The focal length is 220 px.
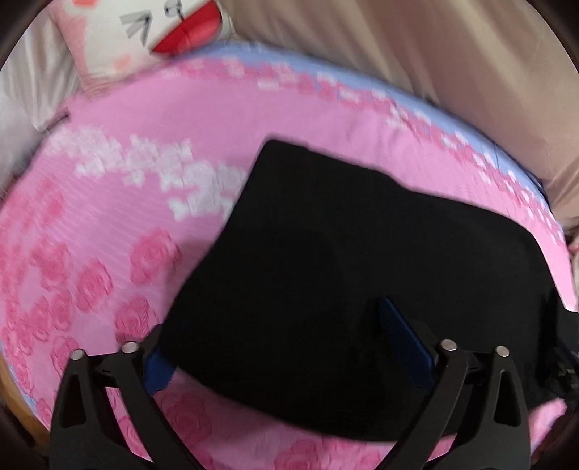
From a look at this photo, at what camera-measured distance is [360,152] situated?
205mm

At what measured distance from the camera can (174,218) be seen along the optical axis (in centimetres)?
13.7

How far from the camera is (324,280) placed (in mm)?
112

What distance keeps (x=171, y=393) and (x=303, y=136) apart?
229mm

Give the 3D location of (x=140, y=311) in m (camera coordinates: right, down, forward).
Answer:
(-0.086, 0.045, 0.103)

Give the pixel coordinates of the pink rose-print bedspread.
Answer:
(90, 224)

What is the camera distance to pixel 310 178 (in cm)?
14.3

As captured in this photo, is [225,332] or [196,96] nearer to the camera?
[225,332]

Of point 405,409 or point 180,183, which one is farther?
point 180,183

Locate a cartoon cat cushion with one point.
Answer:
(144, 32)

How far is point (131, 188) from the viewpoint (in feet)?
0.470

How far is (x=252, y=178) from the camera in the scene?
13.5 cm

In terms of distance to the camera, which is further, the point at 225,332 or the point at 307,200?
the point at 307,200

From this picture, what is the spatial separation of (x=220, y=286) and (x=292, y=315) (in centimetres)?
3.7

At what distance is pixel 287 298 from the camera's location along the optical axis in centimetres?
10.4

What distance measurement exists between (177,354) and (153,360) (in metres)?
0.015

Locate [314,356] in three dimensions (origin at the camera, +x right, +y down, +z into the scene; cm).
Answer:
(1.2, 5.7, 9.3)

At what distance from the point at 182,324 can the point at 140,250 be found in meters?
0.067

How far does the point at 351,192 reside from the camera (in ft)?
0.472
